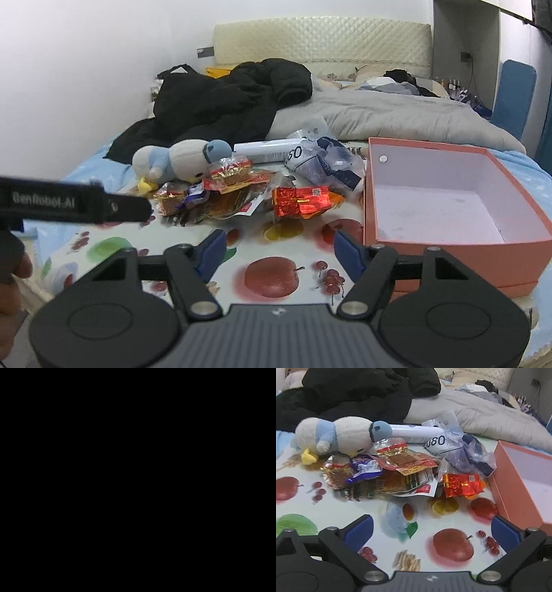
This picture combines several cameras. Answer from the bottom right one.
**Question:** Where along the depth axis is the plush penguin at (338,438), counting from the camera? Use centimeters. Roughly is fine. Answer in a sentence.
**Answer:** The estimated depth of the plush penguin at (338,438) from the camera is 47 cm.

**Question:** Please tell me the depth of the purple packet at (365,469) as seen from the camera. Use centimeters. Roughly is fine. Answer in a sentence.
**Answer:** Relative to the camera, the purple packet at (365,469) sits at a depth of 44 cm.

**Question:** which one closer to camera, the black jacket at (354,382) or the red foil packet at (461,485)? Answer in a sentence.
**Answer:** Between the black jacket at (354,382) and the red foil packet at (461,485), the one closer to the camera is the red foil packet.

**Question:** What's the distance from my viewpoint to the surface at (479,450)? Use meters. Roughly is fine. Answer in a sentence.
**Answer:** From the viewpoint of this photo, the surface at (479,450) is 0.56 m away.

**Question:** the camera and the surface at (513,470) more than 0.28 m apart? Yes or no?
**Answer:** Yes.

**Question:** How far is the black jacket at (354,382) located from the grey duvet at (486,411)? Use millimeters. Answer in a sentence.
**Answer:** The straight-line distance between the black jacket at (354,382) and the grey duvet at (486,411) is 662 mm.

